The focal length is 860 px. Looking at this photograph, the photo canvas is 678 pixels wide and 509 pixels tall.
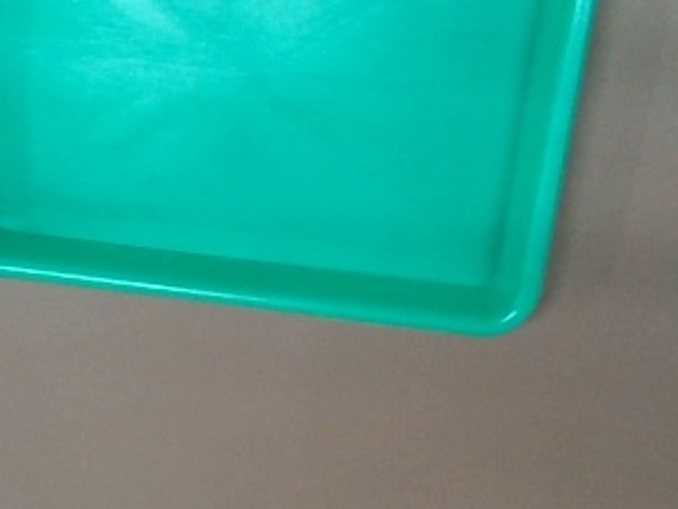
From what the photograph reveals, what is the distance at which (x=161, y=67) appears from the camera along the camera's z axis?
468mm

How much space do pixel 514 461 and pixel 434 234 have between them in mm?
156

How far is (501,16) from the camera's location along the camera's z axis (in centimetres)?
44.4

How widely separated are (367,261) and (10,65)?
0.224 meters

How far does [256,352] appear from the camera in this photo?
0.518m

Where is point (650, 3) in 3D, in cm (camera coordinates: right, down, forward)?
(15.7, -12.6, 43.6)

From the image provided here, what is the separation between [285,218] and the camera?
489 millimetres

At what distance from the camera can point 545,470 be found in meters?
0.527

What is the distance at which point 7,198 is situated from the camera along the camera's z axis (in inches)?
19.69

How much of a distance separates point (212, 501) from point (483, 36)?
0.332 m

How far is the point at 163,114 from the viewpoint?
0.476 m

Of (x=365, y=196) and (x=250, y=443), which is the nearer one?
(x=365, y=196)

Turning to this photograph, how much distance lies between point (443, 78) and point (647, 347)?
196 millimetres

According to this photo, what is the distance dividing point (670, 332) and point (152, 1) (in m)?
0.340

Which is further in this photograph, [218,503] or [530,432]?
[218,503]

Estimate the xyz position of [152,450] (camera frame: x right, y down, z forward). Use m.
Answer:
(-0.119, 0.125, 0.546)

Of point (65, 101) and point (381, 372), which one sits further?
point (381, 372)

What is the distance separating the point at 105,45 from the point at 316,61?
11.4cm

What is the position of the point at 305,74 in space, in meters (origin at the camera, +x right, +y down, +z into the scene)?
(-0.018, -0.095, 0.462)

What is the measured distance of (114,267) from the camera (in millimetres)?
491

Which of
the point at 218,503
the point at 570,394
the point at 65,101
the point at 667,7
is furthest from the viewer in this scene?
the point at 218,503

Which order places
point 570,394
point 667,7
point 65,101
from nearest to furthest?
point 667,7, point 65,101, point 570,394

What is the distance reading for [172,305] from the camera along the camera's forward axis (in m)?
0.512
